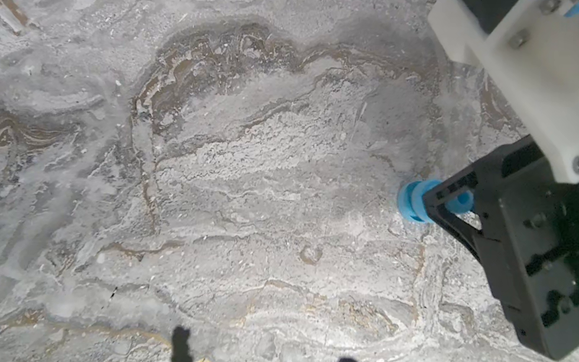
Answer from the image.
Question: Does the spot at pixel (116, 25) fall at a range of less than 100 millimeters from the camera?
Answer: No

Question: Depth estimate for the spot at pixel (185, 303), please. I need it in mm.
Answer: 229 millimeters

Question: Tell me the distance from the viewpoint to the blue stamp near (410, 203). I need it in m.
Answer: 0.270 meters

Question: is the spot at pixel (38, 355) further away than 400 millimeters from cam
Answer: No

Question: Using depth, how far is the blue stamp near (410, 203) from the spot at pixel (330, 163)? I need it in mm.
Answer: 58 millimeters

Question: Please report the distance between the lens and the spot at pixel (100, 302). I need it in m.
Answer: 0.217 meters

